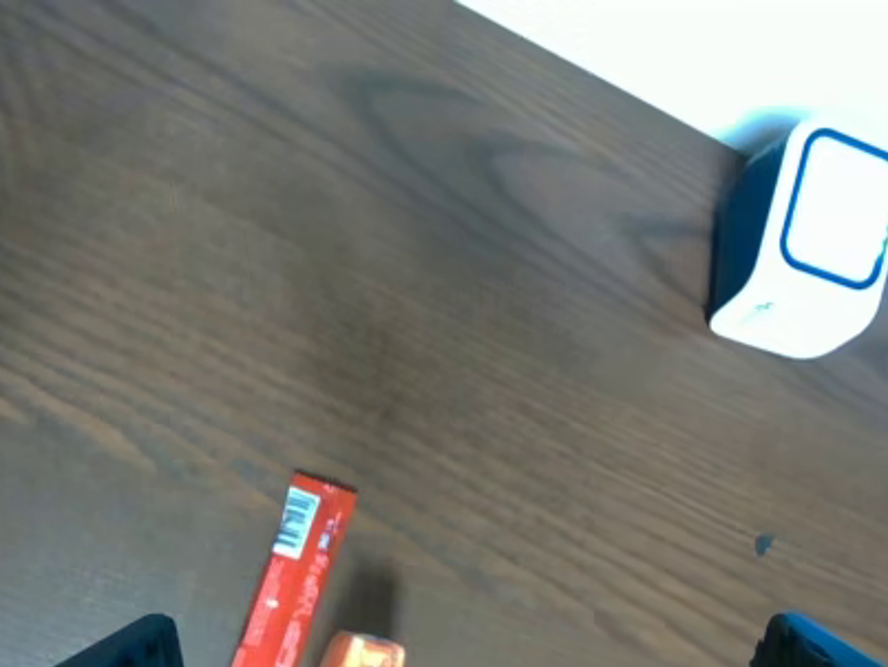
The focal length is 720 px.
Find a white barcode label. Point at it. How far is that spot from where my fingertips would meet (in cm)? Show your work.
Where the fingertips would meet: pixel (451, 651), depth ≈ 9.5 cm
White barcode label: pixel (299, 517), depth ≈ 35.0 cm
Forward = object depth - fingertip depth = 35.0 - 9.5 = 25.5 cm
Right of the fingertips ≈ -7.7 cm
Down from the fingertips ≈ 2.5 cm
Total distance = √(forward² + right² + down²) = √(25.5² + (-7.7)² + 2.5²) = 26.8 cm
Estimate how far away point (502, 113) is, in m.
0.459
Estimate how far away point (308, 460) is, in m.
0.367
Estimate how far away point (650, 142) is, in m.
0.489
